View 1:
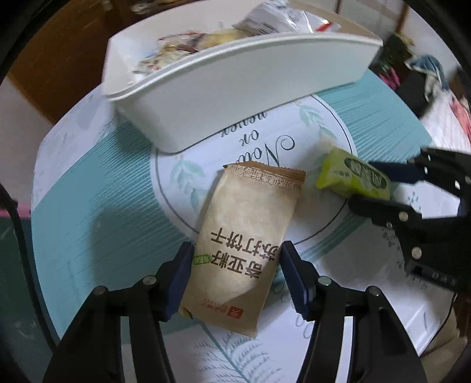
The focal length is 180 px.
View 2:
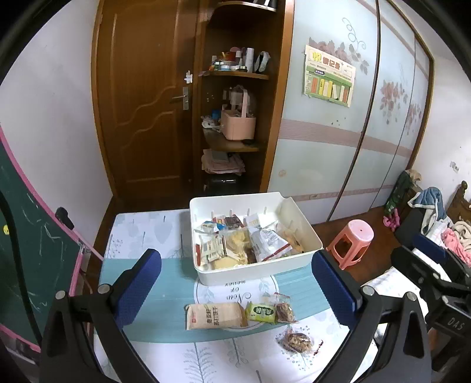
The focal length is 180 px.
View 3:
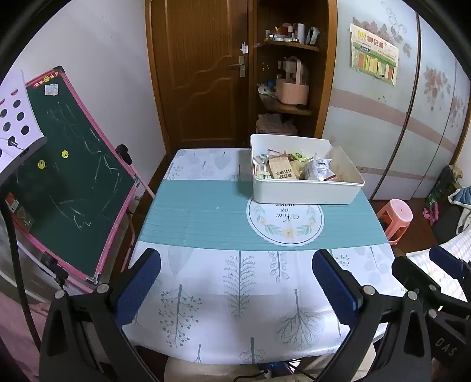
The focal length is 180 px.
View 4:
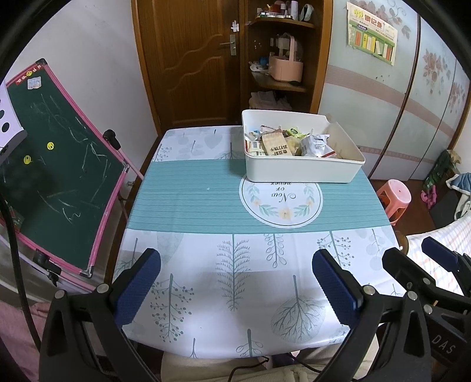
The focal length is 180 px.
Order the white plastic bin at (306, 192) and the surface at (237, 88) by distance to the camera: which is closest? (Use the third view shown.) white plastic bin at (306, 192)
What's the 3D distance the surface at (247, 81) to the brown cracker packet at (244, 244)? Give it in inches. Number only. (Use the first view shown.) 4.6
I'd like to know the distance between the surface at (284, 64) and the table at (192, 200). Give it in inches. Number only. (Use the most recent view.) 38.8
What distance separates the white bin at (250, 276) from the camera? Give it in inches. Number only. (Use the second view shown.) 15.9
